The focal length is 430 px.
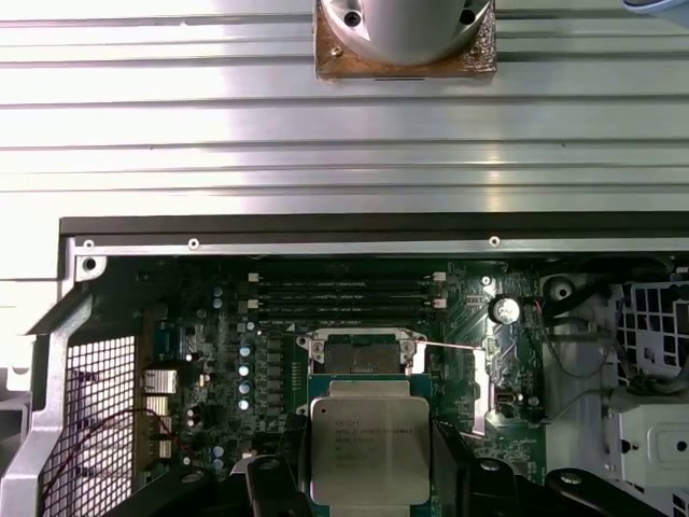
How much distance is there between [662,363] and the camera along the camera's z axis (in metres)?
0.291

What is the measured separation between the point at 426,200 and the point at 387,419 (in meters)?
0.250

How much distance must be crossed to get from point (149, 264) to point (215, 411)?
0.448 feet

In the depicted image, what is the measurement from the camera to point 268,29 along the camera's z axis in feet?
1.243

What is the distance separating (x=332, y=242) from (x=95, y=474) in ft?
0.696

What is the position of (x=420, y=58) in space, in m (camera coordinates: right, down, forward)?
(0.064, -0.174, 0.359)

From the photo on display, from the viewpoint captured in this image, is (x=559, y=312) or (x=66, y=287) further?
(x=559, y=312)

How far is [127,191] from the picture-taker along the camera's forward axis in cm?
37.4

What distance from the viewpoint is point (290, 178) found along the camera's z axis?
14.63 inches

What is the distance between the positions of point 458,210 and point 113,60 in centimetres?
33.7

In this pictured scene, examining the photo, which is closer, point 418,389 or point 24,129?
point 418,389

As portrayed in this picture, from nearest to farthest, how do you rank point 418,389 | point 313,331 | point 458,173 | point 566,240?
point 418,389, point 566,240, point 313,331, point 458,173

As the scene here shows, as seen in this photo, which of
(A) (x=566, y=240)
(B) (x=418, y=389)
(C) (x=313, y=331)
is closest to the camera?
(B) (x=418, y=389)

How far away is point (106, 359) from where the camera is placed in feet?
0.885

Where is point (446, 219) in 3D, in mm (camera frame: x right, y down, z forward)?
(46, -20, 193)

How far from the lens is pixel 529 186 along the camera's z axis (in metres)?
0.366

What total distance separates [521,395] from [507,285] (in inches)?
3.39

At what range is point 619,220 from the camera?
19.1 cm

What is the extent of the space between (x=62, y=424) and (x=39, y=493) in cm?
3.0

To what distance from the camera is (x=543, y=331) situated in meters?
0.324

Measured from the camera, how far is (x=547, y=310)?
0.349m

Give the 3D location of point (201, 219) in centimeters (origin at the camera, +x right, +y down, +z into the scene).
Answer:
(-6.6, -2.0, 19.6)

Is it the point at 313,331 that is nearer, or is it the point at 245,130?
the point at 313,331
